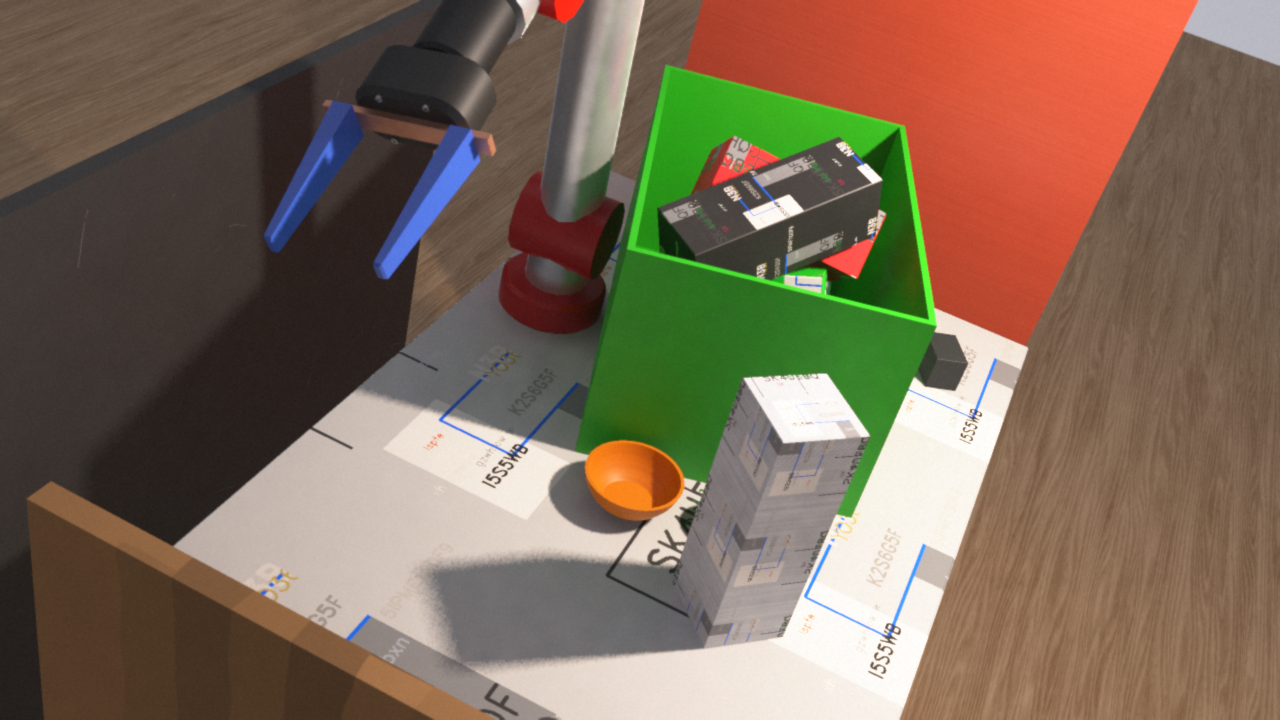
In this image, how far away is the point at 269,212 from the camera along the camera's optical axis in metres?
1.393

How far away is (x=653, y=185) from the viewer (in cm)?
141.8

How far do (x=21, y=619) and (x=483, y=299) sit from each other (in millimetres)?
560

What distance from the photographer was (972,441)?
1.312 m

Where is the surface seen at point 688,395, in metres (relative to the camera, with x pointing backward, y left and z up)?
(-1.112, -0.042, -0.031)

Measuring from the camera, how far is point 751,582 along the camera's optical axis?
975 millimetres

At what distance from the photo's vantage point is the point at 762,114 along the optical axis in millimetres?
1357

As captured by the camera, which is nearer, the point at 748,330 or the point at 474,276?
the point at 748,330

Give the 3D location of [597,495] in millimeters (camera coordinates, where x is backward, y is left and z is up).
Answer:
(-1081, 36, -114)

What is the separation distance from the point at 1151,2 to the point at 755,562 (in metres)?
0.912

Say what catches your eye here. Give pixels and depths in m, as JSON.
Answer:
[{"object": "block", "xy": [943, 363], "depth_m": 1.353}, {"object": "bowl", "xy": [633, 479], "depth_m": 1.141}]

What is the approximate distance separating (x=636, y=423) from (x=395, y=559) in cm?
24.8

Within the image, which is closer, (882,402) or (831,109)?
(882,402)

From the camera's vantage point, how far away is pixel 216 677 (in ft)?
2.656

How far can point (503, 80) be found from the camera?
343.7 cm

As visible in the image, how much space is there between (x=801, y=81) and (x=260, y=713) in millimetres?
1154

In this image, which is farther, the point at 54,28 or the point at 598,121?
the point at 54,28

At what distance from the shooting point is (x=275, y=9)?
3469mm
